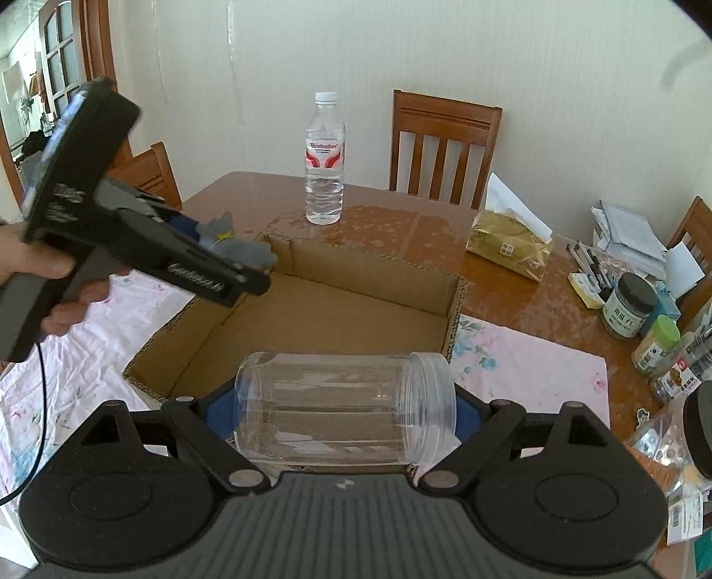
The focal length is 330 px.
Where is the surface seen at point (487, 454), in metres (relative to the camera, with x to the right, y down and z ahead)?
(0.031, 0.033, 0.063)

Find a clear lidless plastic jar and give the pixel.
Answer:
(343, 412)

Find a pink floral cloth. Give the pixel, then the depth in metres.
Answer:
(525, 370), 0.335 metres

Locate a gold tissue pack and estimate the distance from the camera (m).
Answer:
(507, 250), 0.449 m

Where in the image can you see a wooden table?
(401,223)

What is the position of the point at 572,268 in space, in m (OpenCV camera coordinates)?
(0.396, -0.064, 0.480)

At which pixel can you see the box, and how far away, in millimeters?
[378, 272], 379 millimeters

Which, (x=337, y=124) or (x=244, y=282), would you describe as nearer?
(x=244, y=282)

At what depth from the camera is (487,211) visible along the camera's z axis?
47.5 centimetres

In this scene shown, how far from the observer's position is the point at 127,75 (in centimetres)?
124.7

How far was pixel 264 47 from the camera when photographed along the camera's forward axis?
3.365 feet

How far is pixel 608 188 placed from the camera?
0.909 meters

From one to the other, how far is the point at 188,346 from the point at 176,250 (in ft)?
0.649

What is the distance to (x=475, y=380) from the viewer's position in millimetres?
331

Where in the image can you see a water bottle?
[325, 161]

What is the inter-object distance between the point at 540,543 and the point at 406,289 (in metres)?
0.351

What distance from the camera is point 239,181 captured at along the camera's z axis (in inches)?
27.44

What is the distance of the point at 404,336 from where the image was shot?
363 millimetres

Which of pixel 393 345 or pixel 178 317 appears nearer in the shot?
pixel 178 317

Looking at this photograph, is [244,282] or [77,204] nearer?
[77,204]

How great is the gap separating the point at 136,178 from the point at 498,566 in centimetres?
75.9

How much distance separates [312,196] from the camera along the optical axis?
519 mm

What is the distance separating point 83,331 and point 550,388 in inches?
24.07
